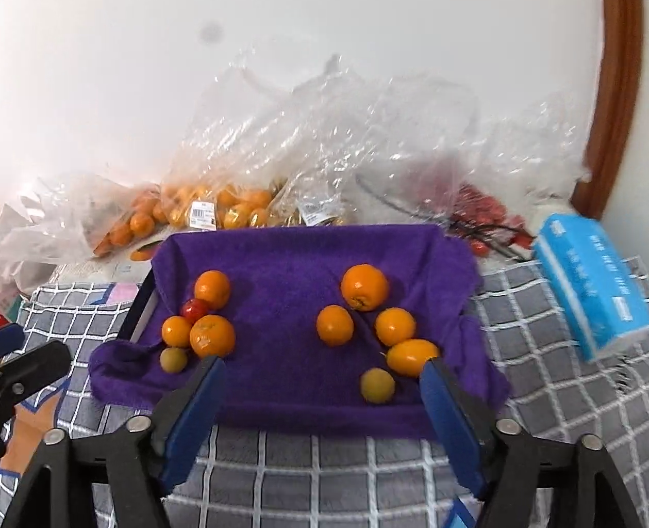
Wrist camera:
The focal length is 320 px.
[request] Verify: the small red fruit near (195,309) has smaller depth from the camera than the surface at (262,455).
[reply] no
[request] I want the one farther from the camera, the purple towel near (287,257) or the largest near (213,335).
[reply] the purple towel
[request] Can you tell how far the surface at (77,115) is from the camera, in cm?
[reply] 38.2 cm
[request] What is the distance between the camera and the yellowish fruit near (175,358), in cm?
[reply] 25.7 cm
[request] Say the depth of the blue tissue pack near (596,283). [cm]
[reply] 21.5 cm
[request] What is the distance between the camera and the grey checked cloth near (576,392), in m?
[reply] 0.200 m
